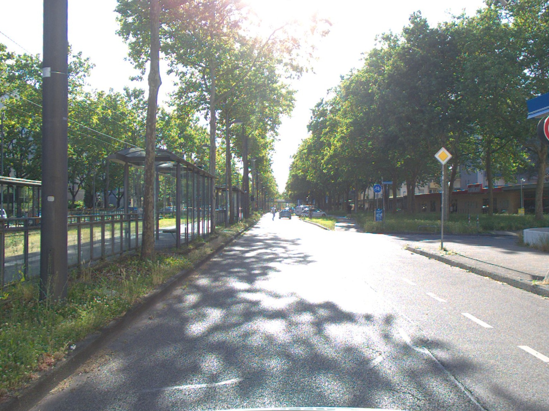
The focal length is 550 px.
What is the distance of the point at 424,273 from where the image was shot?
42.9 ft

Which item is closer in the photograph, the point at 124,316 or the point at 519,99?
the point at 124,316

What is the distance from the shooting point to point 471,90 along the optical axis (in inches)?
1363

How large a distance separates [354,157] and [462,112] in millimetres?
21514

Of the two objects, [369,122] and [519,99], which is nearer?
[519,99]

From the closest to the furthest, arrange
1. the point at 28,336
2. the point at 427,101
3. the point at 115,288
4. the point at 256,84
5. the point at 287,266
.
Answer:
the point at 28,336 → the point at 115,288 → the point at 287,266 → the point at 256,84 → the point at 427,101

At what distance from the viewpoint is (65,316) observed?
6.38 m

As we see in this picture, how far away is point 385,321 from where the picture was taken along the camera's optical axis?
759 cm

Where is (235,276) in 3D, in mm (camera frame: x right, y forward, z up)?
(-859, 12258, -1507)

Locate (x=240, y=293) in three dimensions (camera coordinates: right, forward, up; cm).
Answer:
(-61, 1000, -152)

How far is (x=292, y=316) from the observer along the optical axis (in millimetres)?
7931

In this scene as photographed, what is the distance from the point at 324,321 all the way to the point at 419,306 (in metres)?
1.98

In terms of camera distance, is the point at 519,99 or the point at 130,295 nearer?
the point at 130,295

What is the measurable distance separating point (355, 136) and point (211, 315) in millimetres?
43821

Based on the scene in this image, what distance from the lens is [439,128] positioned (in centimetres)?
3732

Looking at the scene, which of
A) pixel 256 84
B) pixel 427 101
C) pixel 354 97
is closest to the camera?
pixel 256 84

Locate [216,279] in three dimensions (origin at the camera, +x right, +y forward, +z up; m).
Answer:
(-1.23, 11.86, -1.50)

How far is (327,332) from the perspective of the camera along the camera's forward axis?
6941 millimetres

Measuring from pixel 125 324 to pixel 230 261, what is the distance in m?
9.09

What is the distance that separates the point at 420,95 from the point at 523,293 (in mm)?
31112

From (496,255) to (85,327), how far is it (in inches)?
507

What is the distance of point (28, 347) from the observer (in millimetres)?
5115

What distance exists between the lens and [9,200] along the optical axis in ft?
104
